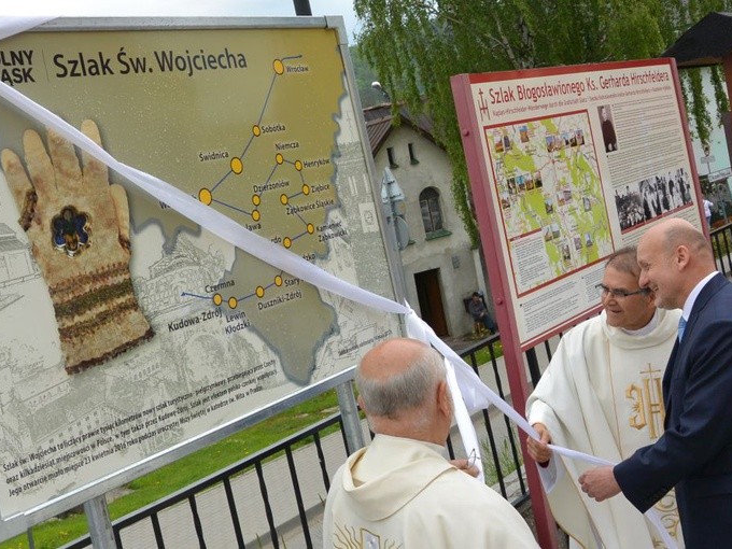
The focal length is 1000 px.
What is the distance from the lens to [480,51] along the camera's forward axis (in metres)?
20.7

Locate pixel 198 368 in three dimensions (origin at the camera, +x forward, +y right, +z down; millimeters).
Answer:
(2823, -471, 265)

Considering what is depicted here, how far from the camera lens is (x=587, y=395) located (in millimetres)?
4289

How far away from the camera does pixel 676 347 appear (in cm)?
365

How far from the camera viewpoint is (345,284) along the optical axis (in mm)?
3330

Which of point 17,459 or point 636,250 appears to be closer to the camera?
point 17,459

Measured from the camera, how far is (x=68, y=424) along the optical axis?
8.10 feet

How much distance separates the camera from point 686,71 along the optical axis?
20.3 metres

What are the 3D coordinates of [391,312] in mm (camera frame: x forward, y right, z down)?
(3593, 91, 137)

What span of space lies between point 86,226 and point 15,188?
220 millimetres

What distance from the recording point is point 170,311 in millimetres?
2769

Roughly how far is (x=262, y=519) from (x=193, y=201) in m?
11.8

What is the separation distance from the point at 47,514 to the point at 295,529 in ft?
32.9

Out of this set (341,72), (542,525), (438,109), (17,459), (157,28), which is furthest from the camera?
(438,109)

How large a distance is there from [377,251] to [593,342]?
128 cm

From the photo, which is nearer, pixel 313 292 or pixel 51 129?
pixel 51 129

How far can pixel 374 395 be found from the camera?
242cm

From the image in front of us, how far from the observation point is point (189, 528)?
1518cm

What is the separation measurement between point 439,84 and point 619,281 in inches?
672

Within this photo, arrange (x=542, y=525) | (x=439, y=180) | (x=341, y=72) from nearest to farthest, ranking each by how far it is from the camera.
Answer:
(x=341, y=72), (x=542, y=525), (x=439, y=180)

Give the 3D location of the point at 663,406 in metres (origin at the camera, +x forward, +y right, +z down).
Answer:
(4.25, 1.27, 0.56)

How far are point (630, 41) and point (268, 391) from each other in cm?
1704
